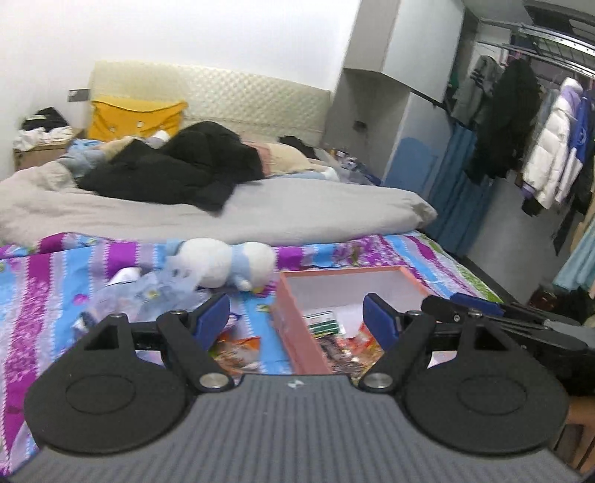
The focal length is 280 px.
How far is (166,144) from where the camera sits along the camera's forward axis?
0.96 m

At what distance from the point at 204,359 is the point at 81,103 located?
221.0 centimetres

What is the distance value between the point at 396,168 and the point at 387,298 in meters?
1.61

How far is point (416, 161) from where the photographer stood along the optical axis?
1906 mm

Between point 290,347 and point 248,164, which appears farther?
point 248,164

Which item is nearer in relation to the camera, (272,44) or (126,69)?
(126,69)

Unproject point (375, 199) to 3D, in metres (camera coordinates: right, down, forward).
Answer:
(0.345, -0.152, 1.198)

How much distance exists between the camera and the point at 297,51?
1.84m

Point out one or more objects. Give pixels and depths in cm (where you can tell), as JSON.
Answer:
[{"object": "grey duvet", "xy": [222, 216], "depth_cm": 85.3}, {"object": "crumpled clear plastic bag", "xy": [141, 297]}]

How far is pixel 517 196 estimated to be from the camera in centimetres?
188.4

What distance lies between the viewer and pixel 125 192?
0.73 meters

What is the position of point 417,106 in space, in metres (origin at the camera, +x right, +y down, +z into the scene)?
(0.971, -1.024, 1.933)

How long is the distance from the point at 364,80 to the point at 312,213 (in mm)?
1784

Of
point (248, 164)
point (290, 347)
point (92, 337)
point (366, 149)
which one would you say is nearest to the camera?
point (92, 337)

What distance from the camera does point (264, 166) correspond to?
1303 millimetres

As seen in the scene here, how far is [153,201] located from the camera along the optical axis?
77.9 centimetres

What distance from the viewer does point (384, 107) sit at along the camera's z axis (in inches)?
82.98

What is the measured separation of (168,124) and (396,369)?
1.86 m
